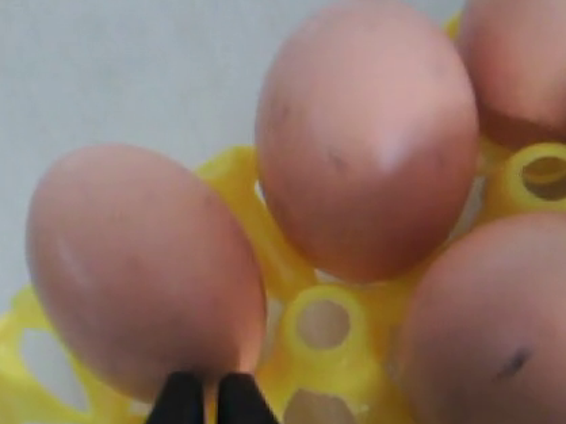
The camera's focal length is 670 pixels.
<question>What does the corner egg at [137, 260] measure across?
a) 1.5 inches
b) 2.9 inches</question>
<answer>a) 1.5 inches</answer>
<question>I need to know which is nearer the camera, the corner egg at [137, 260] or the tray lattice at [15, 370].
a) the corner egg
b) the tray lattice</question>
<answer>a) the corner egg</answer>
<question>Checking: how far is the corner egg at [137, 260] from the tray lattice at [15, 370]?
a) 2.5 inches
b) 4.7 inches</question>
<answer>a) 2.5 inches</answer>
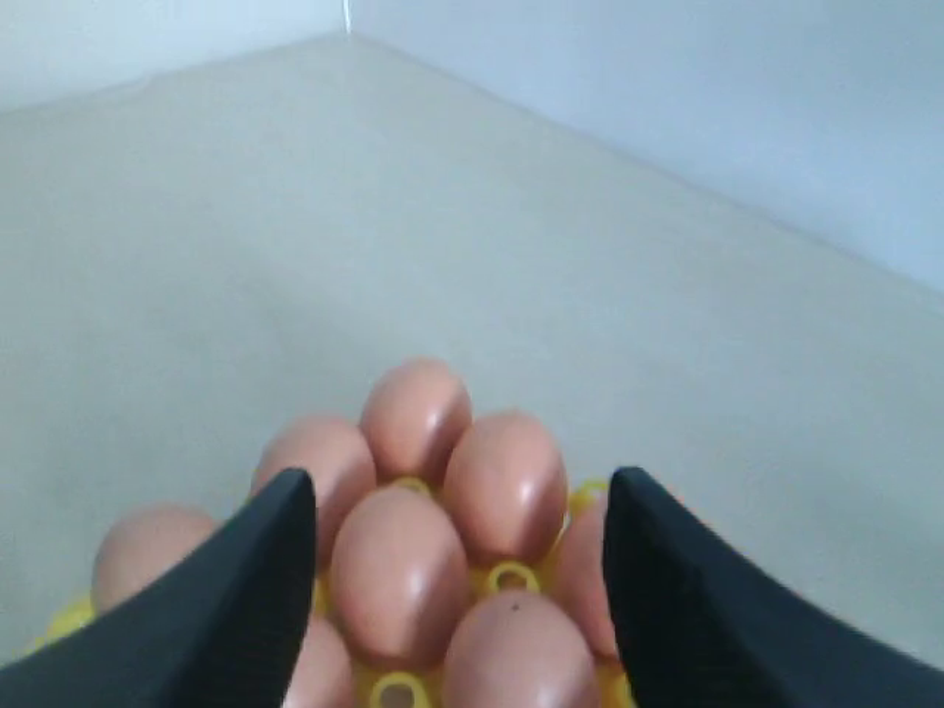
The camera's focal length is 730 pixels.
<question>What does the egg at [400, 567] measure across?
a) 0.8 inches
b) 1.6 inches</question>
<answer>b) 1.6 inches</answer>
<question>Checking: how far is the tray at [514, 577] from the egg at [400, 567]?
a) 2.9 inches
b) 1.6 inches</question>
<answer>b) 1.6 inches</answer>
